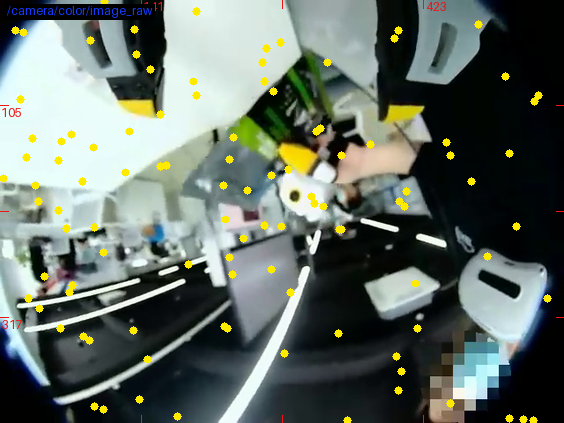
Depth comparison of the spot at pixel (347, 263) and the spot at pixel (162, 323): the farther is the spot at pixel (347, 263).
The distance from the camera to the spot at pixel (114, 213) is 1.79 m.
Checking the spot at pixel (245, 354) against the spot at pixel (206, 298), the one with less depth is the spot at pixel (245, 354).
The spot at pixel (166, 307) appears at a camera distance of 3.51 m.
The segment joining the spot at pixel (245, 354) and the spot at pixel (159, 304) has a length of 3.05 m.
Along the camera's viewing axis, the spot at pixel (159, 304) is 3.65 m out.
